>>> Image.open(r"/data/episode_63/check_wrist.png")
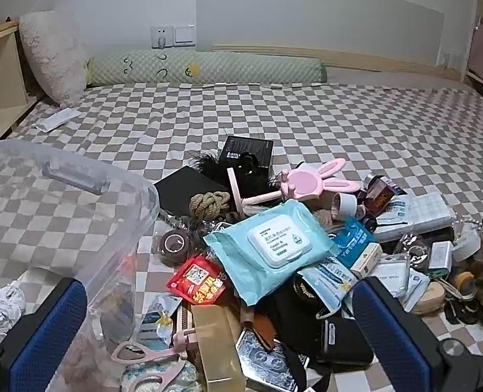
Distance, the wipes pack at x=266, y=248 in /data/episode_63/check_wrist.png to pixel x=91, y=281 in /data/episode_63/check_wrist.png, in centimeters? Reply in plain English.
distance from the wipes pack at x=266, y=248 in /data/episode_63/check_wrist.png to pixel x=91, y=281 in /data/episode_63/check_wrist.png is roughly 22.6 cm
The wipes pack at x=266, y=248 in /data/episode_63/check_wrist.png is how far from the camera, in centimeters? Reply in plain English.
The distance between the lens and the wipes pack at x=266, y=248 in /data/episode_63/check_wrist.png is 38.3 cm.
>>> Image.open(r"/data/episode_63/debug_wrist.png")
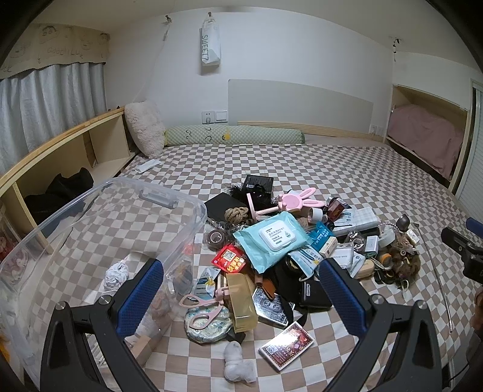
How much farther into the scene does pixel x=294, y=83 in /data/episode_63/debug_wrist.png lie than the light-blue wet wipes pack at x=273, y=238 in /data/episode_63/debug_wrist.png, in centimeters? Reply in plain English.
Depth-wise, pixel x=294, y=83 in /data/episode_63/debug_wrist.png exceeds the light-blue wet wipes pack at x=273, y=238 in /data/episode_63/debug_wrist.png by 61.8 cm.
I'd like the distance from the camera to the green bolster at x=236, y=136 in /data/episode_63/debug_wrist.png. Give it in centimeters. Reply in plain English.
The distance between the lens and the green bolster at x=236, y=136 in /data/episode_63/debug_wrist.png is 108.1 cm.
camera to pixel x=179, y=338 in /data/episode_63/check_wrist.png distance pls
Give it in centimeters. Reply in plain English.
From where the picture was taken, pixel x=179, y=338 in /data/episode_63/check_wrist.png is about 30.9 cm away.
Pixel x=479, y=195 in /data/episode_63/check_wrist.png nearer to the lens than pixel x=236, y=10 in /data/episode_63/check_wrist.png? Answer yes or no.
Yes.
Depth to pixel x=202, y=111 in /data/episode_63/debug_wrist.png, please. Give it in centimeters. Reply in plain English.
The distance from the camera to pixel x=202, y=111 in /data/episode_63/debug_wrist.png is 108.6 cm.
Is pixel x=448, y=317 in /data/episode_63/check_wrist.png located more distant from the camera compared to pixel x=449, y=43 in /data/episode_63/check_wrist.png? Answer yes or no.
No.
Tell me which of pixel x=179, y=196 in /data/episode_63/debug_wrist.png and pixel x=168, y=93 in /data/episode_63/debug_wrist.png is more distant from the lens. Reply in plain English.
Comparing how far pixel x=179, y=196 in /data/episode_63/debug_wrist.png and pixel x=168, y=93 in /data/episode_63/debug_wrist.png are from the camera, the farther is pixel x=168, y=93 in /data/episode_63/debug_wrist.png.
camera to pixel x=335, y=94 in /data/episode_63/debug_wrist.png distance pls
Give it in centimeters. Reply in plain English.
Looking through the camera, pixel x=335, y=94 in /data/episode_63/debug_wrist.png is about 103.5 cm away.
